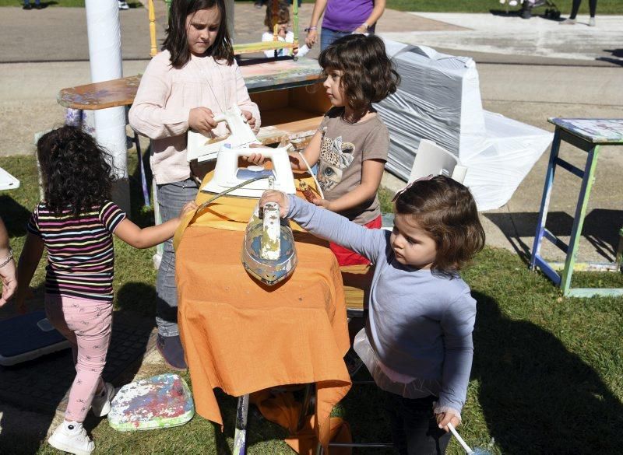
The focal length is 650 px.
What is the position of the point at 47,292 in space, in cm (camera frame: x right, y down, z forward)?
(-105, 26, 257)

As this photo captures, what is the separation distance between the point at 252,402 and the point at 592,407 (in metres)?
1.61

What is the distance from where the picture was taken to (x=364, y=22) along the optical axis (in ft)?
18.3

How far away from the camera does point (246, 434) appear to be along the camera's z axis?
2551 millimetres

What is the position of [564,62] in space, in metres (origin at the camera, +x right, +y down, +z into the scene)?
(4.49, -2.92, 11.49)

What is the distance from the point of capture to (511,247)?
15.6 ft

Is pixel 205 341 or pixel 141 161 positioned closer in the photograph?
pixel 205 341

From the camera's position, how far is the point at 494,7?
18781 millimetres

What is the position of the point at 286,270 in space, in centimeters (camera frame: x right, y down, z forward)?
(-7, 12, 187)

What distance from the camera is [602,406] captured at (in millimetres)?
3100

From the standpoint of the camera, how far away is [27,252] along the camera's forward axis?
8.22 feet

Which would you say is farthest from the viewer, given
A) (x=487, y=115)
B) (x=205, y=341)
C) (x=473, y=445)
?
(x=487, y=115)

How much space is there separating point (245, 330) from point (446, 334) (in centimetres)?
68

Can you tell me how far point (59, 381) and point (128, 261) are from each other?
4.09 ft

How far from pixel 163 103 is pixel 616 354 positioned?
8.74 feet

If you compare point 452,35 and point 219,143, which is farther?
point 452,35

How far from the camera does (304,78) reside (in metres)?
4.31

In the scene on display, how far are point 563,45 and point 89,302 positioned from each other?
513 inches

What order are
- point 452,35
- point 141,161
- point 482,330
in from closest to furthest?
point 482,330 → point 141,161 → point 452,35

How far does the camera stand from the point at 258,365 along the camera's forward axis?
1.84m

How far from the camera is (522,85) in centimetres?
966

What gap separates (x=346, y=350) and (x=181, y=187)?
1.39m

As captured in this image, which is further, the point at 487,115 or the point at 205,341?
the point at 487,115
